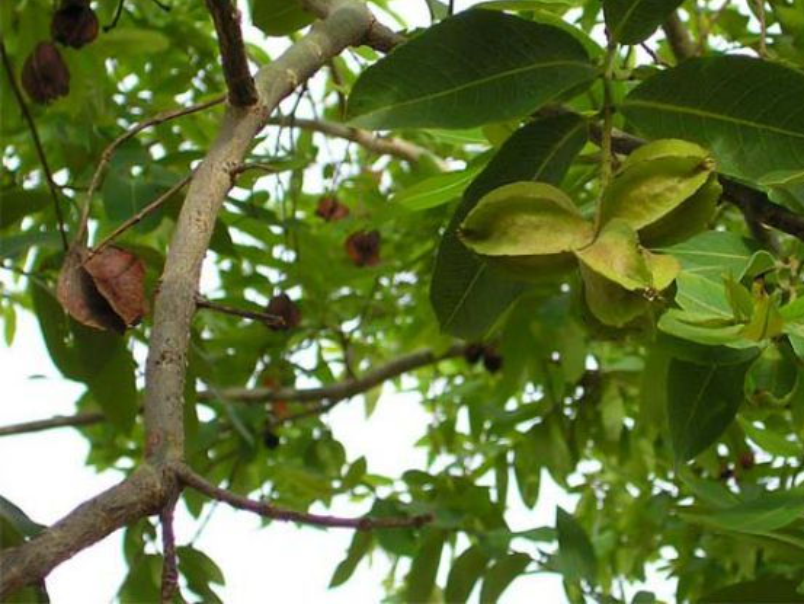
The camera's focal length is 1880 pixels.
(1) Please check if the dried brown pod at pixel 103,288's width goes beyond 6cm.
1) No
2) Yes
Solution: 1
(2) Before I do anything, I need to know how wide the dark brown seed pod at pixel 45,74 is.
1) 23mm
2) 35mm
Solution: 2
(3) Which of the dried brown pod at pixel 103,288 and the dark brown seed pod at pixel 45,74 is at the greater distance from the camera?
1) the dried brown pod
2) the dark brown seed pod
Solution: 2
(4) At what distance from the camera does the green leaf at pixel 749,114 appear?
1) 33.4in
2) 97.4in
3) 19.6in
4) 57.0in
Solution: 1
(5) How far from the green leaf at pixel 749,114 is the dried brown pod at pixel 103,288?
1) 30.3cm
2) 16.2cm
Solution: 1
